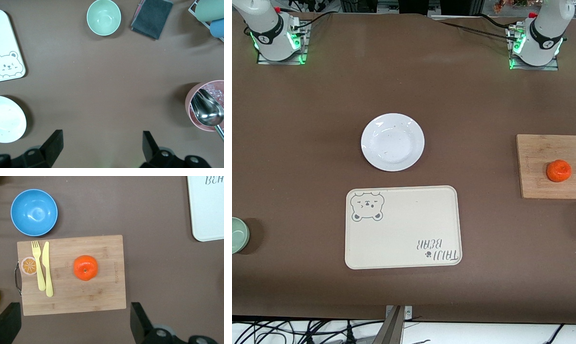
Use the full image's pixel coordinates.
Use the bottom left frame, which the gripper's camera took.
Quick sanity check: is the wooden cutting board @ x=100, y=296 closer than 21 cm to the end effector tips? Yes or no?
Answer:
no
